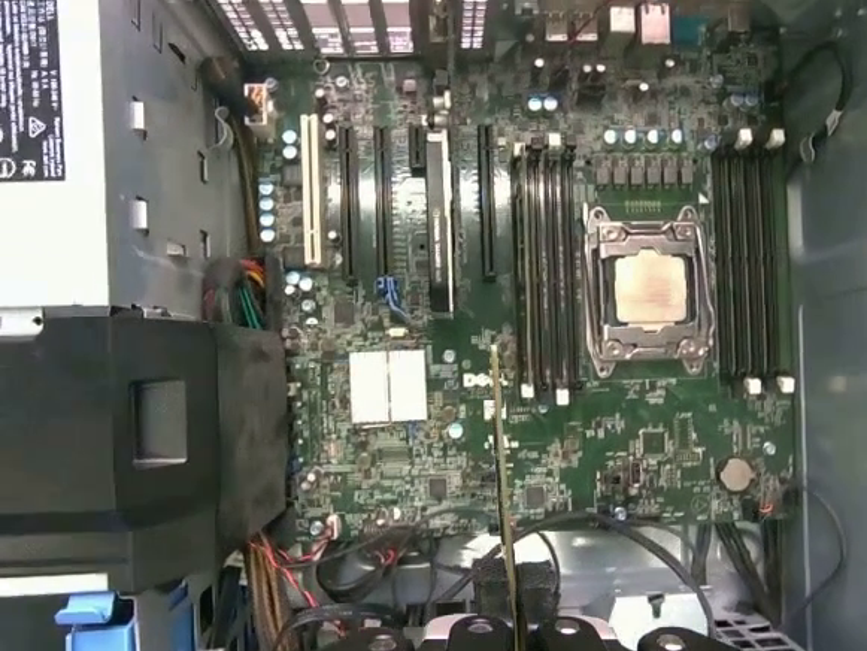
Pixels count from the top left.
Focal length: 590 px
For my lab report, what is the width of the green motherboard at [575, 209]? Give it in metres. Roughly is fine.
I'd estimate 0.31 metres.
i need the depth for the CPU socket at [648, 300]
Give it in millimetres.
That's 353 millimetres.
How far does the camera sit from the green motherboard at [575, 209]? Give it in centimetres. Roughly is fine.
That's 36 centimetres.
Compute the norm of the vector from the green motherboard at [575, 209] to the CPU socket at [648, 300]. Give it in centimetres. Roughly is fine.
Roughly 7 centimetres in a straight line.
